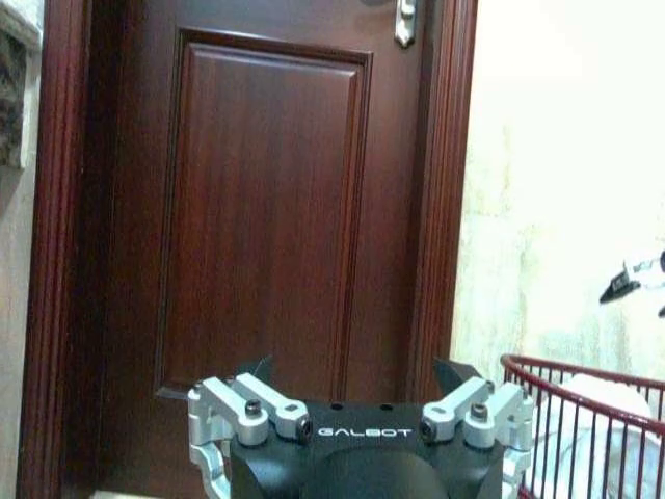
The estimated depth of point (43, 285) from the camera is 63.5 centimetres.
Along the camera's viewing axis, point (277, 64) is 75.0 centimetres out.
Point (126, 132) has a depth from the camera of 74.0 centimetres.
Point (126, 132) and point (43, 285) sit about 28.3 centimetres from each other.
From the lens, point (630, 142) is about 65.5 centimetres away.
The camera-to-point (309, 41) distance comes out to 74.9 centimetres.
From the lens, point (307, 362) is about 76.4 centimetres away.
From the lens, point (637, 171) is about 65.5 centimetres away.
